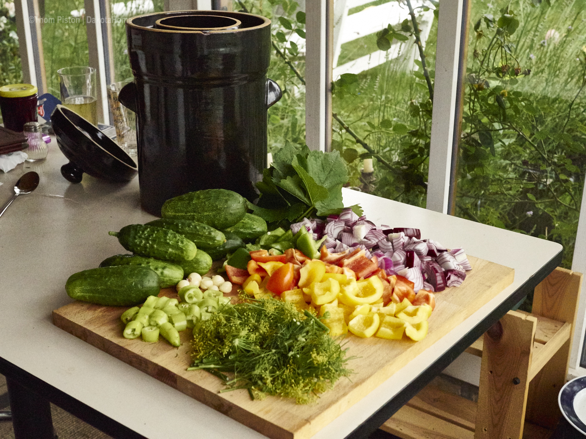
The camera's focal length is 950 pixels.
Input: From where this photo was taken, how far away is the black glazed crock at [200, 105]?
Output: 156.7 cm
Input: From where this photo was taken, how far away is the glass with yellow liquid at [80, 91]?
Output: 207.3 cm
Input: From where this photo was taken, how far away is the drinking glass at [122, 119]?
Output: 202.4 cm
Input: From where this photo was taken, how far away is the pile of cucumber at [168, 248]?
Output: 141.7 cm
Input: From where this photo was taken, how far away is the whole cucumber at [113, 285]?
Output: 134.5 cm
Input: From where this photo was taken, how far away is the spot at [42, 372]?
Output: 127.5 cm
